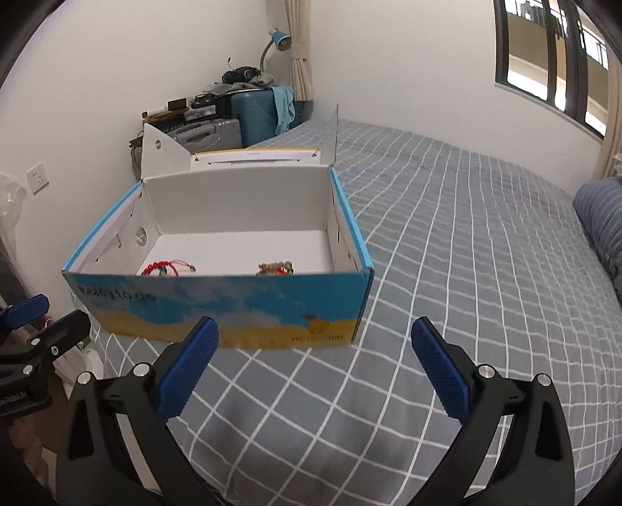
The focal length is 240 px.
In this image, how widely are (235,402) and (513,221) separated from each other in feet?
2.58

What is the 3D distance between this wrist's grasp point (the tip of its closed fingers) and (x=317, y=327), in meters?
0.10

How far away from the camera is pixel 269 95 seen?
939mm

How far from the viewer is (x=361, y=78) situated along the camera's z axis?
983 millimetres

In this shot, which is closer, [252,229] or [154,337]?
[154,337]

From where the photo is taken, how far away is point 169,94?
28.76 inches

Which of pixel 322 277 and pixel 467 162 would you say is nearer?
pixel 322 277

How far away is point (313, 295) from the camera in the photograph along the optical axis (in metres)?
0.19

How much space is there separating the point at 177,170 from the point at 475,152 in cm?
122.4

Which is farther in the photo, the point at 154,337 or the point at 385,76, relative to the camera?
the point at 385,76

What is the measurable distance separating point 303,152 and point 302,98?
0.76 m

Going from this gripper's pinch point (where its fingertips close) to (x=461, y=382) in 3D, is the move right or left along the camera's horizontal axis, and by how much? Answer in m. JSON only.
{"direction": "right", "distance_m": 0.048}

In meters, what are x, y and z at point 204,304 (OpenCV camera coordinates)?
(-0.099, 0.045, 0.190)

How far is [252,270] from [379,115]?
1115 millimetres

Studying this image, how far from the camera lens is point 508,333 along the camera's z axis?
0.24 m

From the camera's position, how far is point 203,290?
0.582 ft

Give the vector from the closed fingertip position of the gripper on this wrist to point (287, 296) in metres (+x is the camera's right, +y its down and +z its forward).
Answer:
(-0.025, -0.002, 0.059)

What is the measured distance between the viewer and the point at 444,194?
0.63m

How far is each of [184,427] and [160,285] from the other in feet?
0.49

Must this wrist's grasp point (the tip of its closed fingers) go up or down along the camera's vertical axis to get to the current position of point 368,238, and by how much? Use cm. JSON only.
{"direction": "up", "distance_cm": 6.2}

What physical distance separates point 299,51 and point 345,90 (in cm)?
33.1

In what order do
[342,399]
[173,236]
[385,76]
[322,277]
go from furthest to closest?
[385,76], [173,236], [342,399], [322,277]

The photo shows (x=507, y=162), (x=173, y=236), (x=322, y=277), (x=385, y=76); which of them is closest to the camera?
(x=322, y=277)

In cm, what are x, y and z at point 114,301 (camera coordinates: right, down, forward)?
(-21.8, 5.2, 18.4)

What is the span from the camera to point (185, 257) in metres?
0.35

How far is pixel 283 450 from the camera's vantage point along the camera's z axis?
15.9 cm

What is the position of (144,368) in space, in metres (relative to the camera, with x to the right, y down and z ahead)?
(-0.060, 0.040, 0.060)
